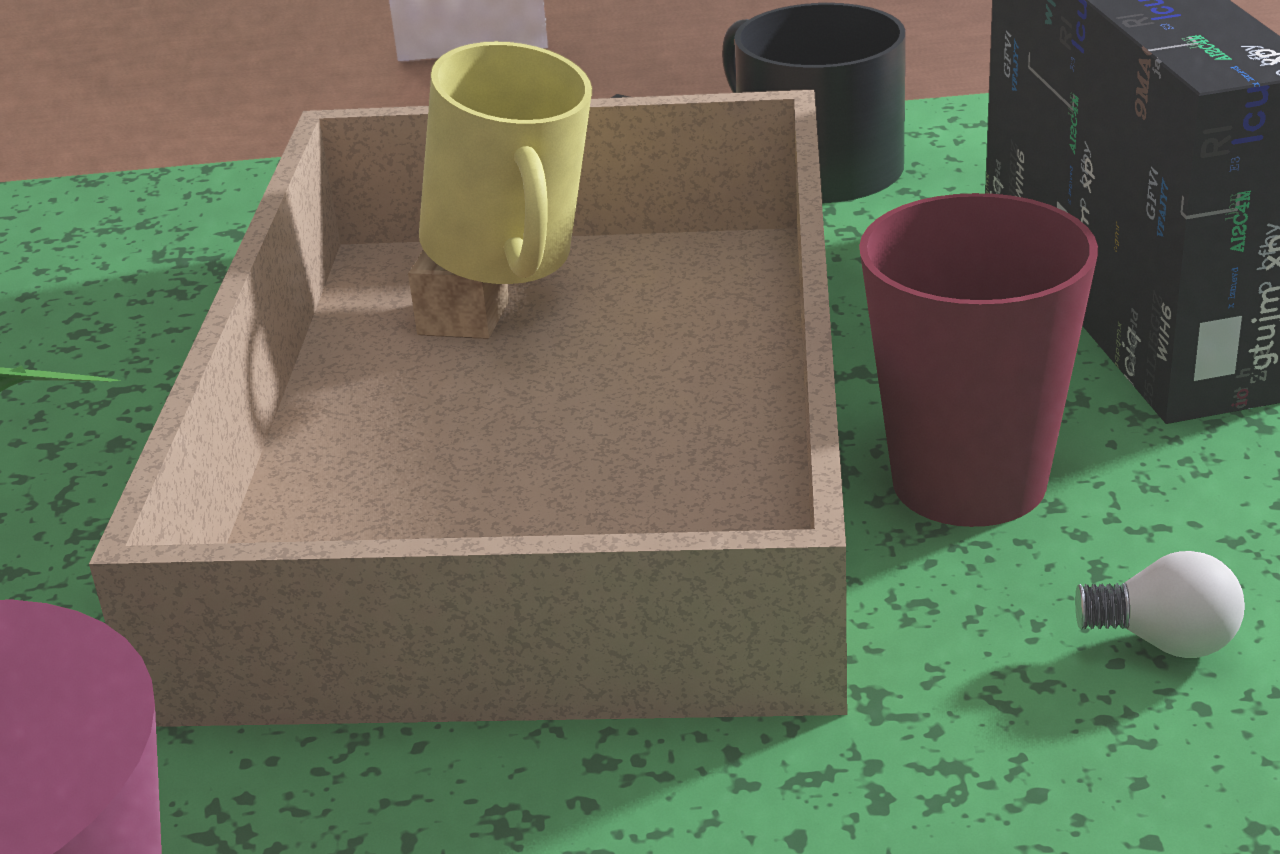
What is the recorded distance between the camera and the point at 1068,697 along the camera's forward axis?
0.681 m

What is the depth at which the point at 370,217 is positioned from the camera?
99.7cm

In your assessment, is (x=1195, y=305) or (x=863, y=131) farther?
(x=863, y=131)

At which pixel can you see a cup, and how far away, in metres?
(975, 356), 0.714 metres

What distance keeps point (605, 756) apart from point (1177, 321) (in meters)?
0.309

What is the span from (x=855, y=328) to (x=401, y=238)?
253 mm

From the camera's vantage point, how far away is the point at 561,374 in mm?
883

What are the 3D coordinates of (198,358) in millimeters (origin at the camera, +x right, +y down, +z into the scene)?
(-179, -28, 773)

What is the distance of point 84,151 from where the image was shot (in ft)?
9.277

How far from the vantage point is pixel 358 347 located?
0.916 metres

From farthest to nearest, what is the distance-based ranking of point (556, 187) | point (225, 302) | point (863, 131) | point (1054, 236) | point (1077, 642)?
point (863, 131) → point (556, 187) → point (225, 302) → point (1054, 236) → point (1077, 642)

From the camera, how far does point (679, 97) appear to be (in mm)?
960

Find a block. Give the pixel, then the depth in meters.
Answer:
(453, 302), 0.906 meters

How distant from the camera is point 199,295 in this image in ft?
3.204

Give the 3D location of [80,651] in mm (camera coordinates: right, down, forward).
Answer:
(-162, 65, 552)

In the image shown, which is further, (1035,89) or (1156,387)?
(1035,89)

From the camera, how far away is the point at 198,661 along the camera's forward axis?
2.238ft

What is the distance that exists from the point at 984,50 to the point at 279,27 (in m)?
1.167

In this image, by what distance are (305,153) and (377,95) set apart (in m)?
2.042
